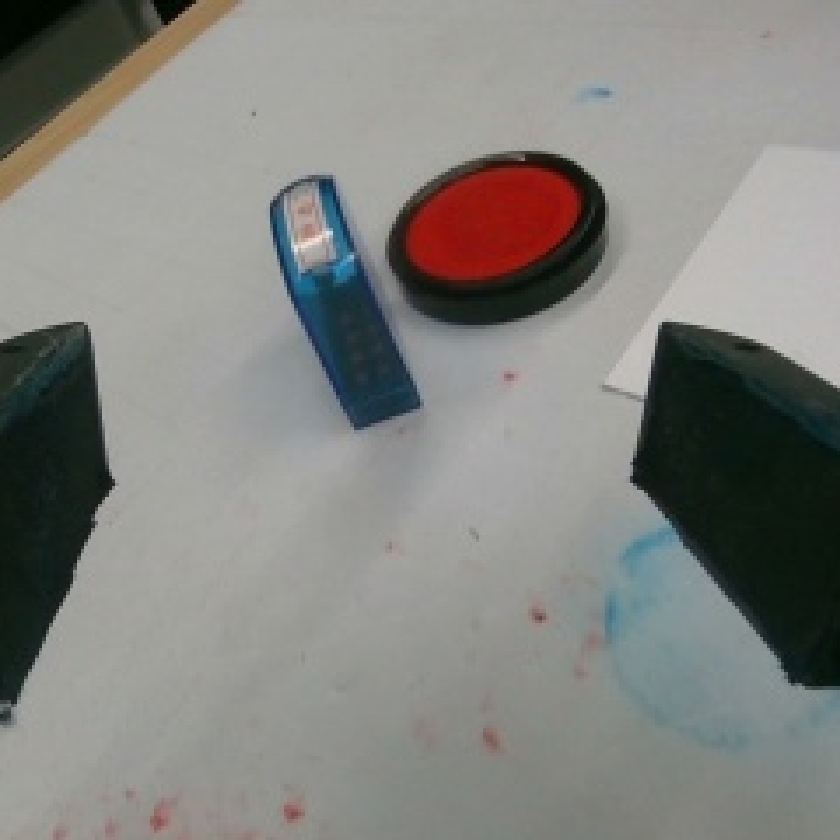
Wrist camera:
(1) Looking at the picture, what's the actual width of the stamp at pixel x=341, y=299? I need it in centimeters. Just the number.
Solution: 1.9
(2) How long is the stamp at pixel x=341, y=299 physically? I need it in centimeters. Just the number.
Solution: 6.8
